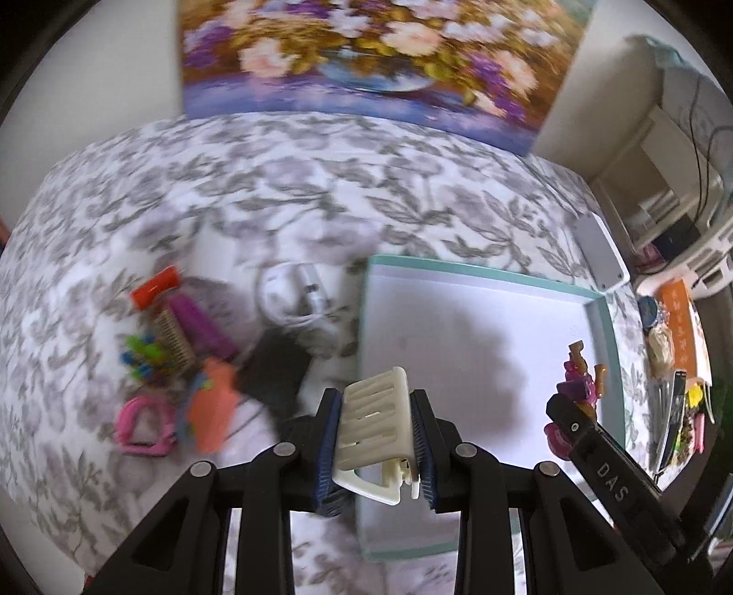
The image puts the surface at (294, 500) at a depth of 62 mm.
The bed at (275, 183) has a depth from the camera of 262 mm.
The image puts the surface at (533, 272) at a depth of 279 mm.
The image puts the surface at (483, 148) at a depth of 356 mm.
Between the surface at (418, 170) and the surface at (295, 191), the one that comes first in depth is the surface at (295, 191).
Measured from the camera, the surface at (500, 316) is 248 mm away.
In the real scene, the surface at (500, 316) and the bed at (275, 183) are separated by 267 mm, point to point.
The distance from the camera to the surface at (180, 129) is 292 mm.
